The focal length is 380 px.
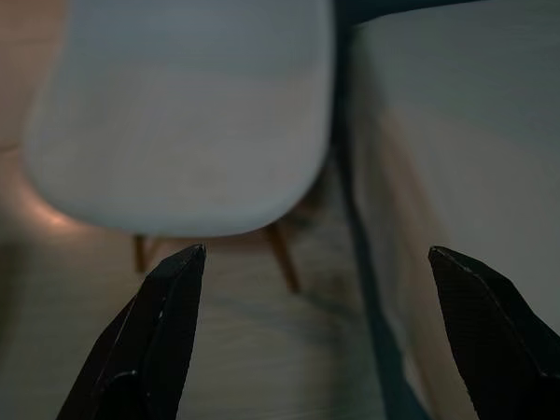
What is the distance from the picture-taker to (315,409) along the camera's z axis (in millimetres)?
757

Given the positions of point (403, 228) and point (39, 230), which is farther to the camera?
point (39, 230)

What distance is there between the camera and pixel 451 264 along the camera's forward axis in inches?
3.84

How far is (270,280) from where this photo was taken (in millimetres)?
842

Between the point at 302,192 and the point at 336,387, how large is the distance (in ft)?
1.630

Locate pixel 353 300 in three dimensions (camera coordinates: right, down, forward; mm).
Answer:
(159, 196, 818)

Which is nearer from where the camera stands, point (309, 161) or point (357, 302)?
point (309, 161)

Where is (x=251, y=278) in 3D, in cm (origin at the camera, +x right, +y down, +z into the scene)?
(-6.3, 15.3, 84.5)

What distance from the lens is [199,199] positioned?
469 mm

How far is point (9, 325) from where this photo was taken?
2.735 ft

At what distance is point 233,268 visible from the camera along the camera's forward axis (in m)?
0.857

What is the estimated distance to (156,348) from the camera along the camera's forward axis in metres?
0.072

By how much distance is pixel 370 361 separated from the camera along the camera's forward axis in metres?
0.774

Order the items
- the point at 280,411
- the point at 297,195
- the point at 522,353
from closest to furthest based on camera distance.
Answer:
1. the point at 522,353
2. the point at 297,195
3. the point at 280,411

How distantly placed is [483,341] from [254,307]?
2.518 ft

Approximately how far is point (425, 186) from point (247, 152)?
0.741 ft

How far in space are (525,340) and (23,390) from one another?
3.235 feet

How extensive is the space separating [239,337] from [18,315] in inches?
19.46

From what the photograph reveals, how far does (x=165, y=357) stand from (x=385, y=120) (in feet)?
1.715

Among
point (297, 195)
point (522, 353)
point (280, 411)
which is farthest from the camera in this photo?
point (280, 411)

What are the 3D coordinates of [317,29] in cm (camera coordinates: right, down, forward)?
(5.5, -26.1, 54.0)

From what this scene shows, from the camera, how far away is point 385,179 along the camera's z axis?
1.714 ft

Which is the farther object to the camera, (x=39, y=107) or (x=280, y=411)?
(x=280, y=411)
